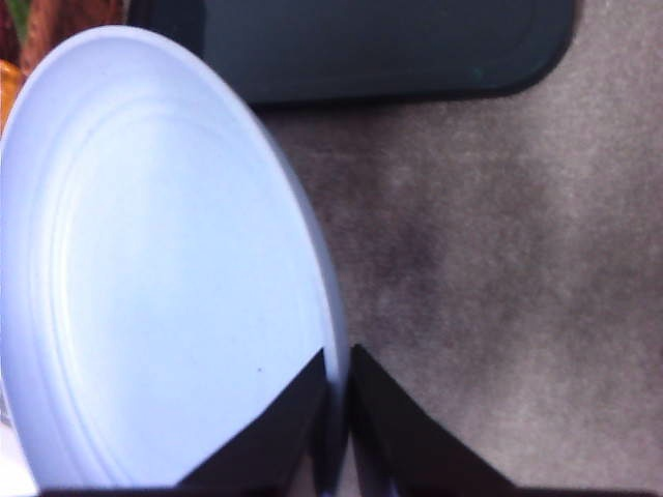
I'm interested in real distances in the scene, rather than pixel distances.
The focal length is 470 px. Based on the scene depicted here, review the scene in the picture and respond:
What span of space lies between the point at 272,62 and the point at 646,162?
0.564ft

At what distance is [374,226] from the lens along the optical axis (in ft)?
0.67

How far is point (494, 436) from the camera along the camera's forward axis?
0.17 metres

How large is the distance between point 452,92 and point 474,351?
0.334ft

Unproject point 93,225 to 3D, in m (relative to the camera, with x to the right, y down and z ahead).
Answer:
(-0.102, -0.009, 0.196)

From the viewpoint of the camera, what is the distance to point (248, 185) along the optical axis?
134mm

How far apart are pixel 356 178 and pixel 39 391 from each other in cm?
17.0

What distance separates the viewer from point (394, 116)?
205 mm

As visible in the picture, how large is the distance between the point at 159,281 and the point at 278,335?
2.57 inches

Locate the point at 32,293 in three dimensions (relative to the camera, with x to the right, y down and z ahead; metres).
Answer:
(-0.140, 0.021, 0.214)

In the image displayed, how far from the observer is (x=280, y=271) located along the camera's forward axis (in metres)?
0.13

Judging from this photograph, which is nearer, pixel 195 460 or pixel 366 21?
pixel 195 460

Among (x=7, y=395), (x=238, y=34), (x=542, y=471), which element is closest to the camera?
(x=542, y=471)

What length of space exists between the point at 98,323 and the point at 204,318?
2.83 inches

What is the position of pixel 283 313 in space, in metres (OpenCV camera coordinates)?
(-0.016, 0.019, 0.132)

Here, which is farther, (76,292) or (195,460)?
(76,292)

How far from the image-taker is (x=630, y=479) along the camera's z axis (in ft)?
0.48

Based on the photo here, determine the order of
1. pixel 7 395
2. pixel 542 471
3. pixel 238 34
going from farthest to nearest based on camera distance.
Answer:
pixel 238 34 > pixel 7 395 > pixel 542 471

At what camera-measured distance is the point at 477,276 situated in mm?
178

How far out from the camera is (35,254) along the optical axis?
0.693ft

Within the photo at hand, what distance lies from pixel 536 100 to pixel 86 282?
0.20 metres

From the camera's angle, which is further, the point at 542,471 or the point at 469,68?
the point at 469,68

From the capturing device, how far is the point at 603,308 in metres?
0.16
